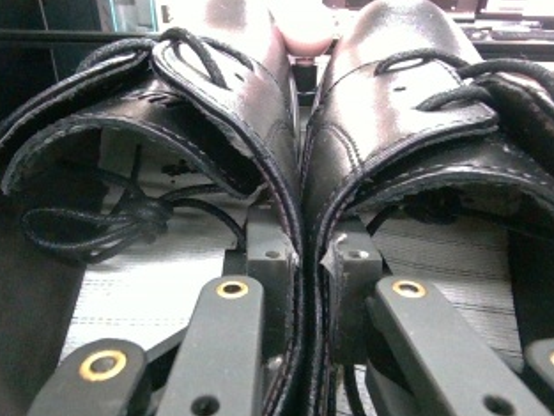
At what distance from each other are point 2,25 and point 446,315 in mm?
1284

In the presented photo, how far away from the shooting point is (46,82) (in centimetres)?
105.3

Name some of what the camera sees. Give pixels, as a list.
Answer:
- loose black lace (105, 223)

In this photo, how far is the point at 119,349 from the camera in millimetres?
63

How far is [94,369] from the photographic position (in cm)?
6.0

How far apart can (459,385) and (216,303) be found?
0.042 m

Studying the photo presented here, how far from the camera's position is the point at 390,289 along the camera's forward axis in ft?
0.251

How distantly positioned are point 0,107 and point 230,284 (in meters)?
1.316

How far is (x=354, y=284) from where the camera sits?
0.277 ft

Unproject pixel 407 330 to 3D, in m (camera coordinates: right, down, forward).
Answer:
(0.022, 0.021, 0.066)

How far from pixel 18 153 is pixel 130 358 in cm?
7.2

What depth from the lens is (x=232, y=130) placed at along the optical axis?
0.097 metres

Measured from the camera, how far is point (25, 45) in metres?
0.939

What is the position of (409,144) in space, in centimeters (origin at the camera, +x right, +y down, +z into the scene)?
(3.2, -1.6, 9.5)

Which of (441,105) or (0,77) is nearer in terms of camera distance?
(441,105)

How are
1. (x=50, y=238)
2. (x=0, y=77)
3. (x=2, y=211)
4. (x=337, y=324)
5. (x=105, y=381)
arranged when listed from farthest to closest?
(x=0, y=77)
(x=50, y=238)
(x=2, y=211)
(x=337, y=324)
(x=105, y=381)

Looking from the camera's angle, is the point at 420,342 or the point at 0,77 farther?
the point at 0,77

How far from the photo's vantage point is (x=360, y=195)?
3.90 inches
